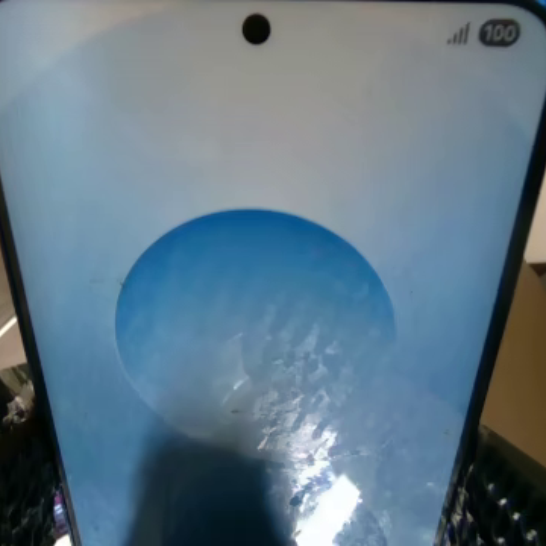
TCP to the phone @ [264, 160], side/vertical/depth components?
right by 0 inches, up by 2 inches, back by 0 inches
